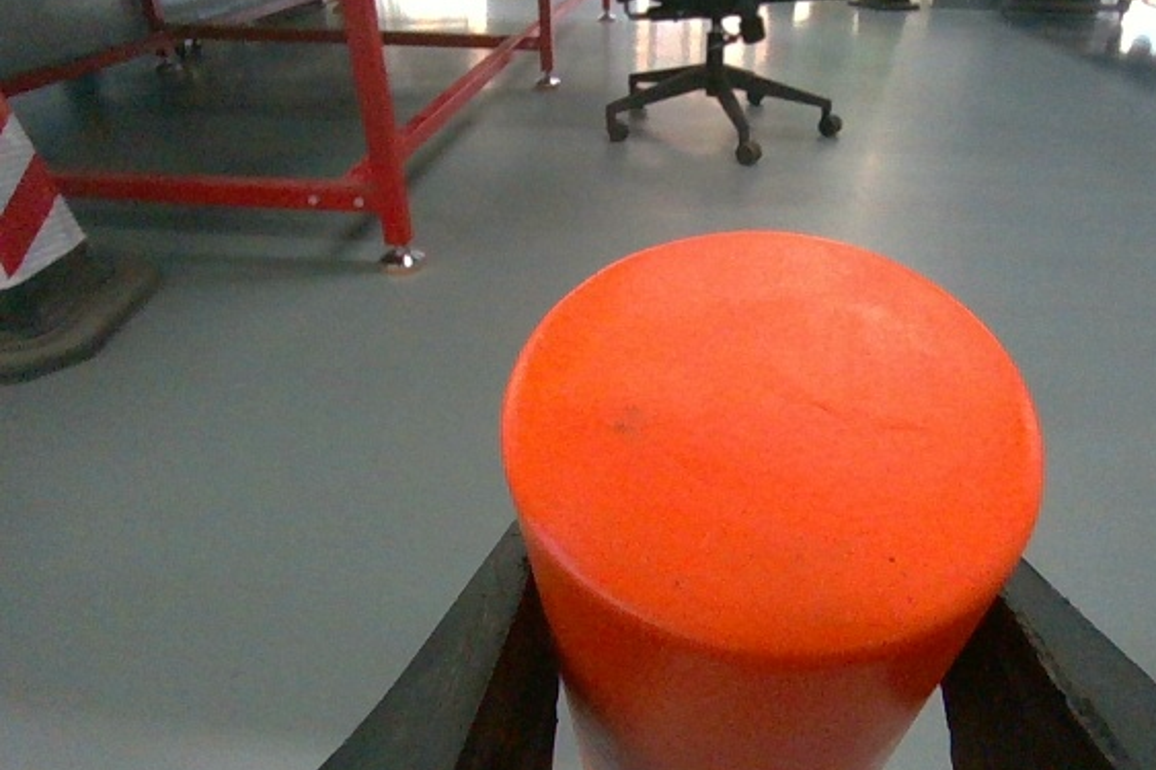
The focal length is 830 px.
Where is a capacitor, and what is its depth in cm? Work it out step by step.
Location: (773, 456)
Opposite edges: (537, 591), (1042, 459)
Size in the image = sqrt((1042 - 537)**2 + (591 - 459)**2) = 522 px
Actual size ~ 4.3 cm
Distance from the camera = focal length * actual size / size in the image = 830 * 4.3 / 522 = 6.8 cm
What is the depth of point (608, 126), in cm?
219.1
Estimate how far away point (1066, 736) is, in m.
0.066
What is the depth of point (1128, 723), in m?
0.064
